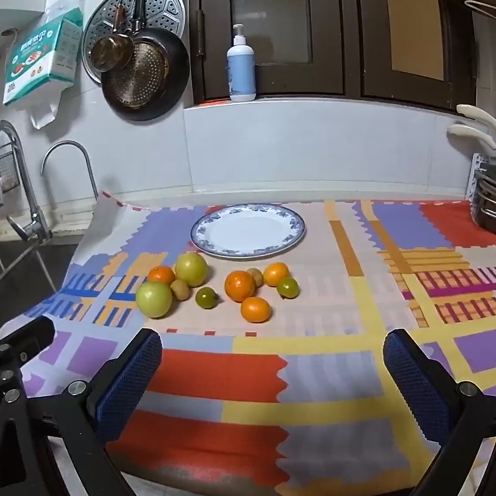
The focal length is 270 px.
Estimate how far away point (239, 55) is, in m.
0.46
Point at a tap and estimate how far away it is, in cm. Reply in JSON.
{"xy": [72, 142], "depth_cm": 43.9}
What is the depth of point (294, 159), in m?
0.58
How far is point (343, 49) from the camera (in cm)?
49.5
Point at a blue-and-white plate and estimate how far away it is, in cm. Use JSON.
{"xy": [247, 230], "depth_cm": 52.7}
